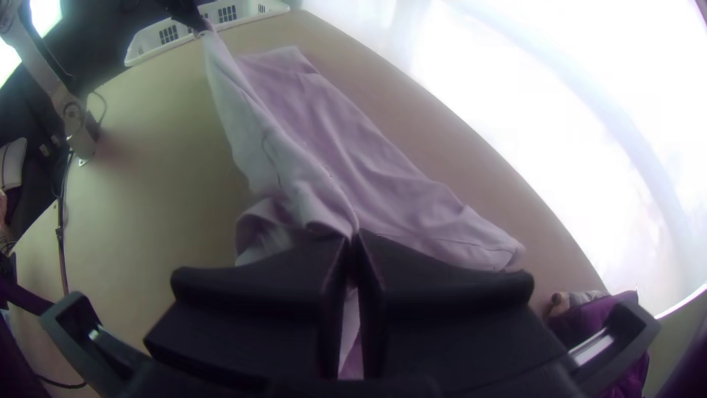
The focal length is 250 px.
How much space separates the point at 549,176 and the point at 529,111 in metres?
0.172

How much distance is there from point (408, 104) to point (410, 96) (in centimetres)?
2.5

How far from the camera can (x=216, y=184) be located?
0.301 metres

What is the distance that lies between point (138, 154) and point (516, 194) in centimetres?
63.7

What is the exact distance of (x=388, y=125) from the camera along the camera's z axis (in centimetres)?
40.8

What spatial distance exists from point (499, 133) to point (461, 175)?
321 millimetres

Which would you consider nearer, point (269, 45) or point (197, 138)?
point (197, 138)

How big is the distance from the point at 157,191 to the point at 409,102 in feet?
1.479

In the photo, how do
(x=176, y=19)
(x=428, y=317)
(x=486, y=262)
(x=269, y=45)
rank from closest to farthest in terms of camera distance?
(x=428, y=317), (x=486, y=262), (x=176, y=19), (x=269, y=45)

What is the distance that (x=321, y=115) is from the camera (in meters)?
0.374

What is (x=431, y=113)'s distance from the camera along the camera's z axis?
1.458ft

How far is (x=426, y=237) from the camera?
0.239 meters

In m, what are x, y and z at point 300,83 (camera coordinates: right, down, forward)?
(-0.092, -0.145, 0.408)

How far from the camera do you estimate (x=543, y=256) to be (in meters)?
0.297

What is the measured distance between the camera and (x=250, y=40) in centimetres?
53.8

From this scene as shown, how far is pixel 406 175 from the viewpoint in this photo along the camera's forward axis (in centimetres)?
35.2

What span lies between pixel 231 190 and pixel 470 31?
62.4cm

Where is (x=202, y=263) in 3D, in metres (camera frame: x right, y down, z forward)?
(-0.175, 0.109, 0.238)

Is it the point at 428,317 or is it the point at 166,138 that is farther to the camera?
the point at 166,138

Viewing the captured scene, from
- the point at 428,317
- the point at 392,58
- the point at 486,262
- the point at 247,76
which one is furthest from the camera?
the point at 392,58

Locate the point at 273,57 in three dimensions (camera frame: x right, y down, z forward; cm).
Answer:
(-15.9, -22.0, 44.6)

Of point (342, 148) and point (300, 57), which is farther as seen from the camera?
point (300, 57)

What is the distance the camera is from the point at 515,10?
0.398 meters
